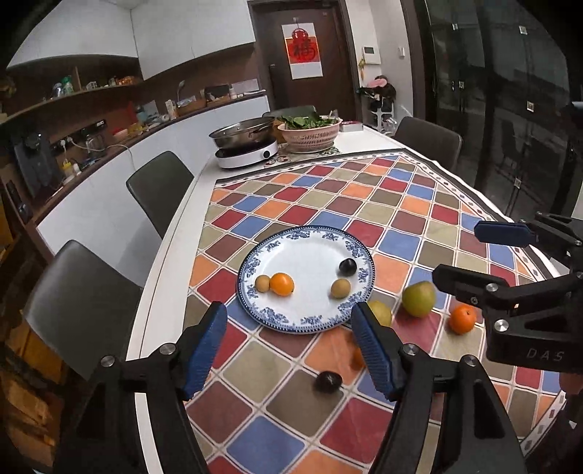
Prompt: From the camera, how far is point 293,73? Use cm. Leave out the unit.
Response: 179.5

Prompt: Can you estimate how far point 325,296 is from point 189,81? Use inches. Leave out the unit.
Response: 88.7

